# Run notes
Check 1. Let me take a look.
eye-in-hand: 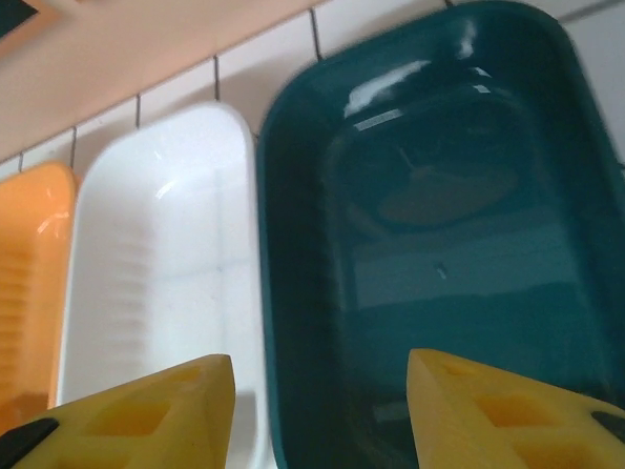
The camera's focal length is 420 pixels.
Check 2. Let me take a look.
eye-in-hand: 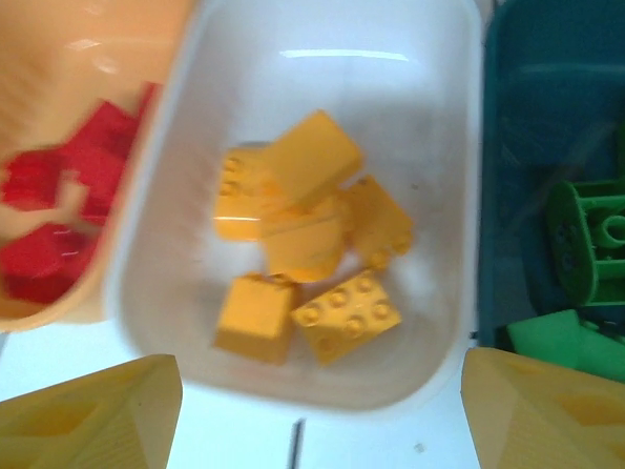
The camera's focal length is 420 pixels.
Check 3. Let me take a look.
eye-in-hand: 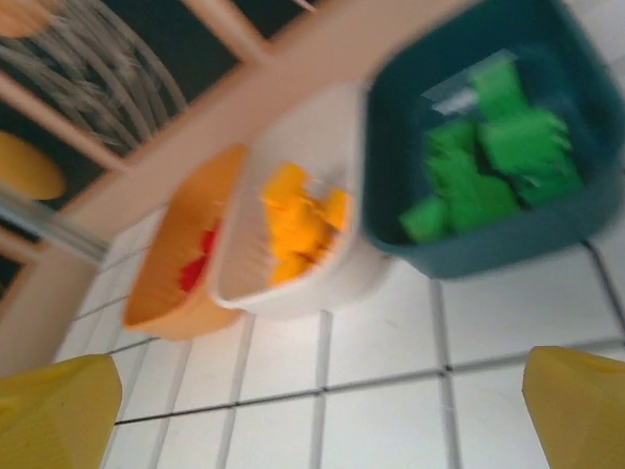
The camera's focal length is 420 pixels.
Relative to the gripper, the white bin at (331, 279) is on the right.
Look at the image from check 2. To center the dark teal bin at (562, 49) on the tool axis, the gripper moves 15 cm right and 5 cm up.
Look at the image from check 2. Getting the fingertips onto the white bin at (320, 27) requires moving 0 cm right, 6 cm up and 24 cm forward.
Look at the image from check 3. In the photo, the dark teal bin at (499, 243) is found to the right of the gripper.
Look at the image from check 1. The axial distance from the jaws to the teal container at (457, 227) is 15 cm.
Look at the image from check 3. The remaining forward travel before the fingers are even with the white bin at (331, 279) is 19 cm.
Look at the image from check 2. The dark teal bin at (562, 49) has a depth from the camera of 25 cm.
